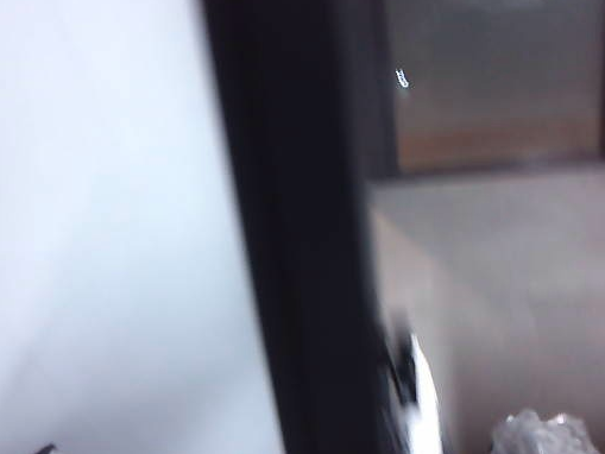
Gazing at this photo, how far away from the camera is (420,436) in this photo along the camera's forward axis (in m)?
0.193

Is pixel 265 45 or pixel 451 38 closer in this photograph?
pixel 265 45

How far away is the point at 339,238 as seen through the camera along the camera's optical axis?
0.471ft

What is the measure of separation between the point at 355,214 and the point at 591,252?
83.09 inches

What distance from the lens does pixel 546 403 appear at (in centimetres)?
133.2

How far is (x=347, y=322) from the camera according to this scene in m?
0.153

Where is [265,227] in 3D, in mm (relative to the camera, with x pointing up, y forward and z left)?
(0, 153, 10)

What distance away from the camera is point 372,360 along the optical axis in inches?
6.23

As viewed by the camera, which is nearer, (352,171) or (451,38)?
(352,171)

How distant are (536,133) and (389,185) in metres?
0.804

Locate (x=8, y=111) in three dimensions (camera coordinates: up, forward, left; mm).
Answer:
(33, 161, 84)

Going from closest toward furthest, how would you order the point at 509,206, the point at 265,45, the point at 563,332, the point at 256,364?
the point at 265,45 < the point at 256,364 < the point at 563,332 < the point at 509,206

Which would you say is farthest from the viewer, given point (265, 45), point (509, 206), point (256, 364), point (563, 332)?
point (509, 206)

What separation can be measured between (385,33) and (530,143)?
943 mm

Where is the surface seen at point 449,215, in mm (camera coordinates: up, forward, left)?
(53, 2482, -684)

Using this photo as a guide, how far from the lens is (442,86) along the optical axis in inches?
109.92

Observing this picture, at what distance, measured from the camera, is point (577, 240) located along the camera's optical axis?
6.790ft

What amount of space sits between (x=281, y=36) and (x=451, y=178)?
293.7 cm

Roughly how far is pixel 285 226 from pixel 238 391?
78 millimetres

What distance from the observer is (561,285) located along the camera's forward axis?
1.799 m

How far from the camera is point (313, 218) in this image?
142 mm

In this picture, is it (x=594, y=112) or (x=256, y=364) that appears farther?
(x=594, y=112)

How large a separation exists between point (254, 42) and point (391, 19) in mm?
2822
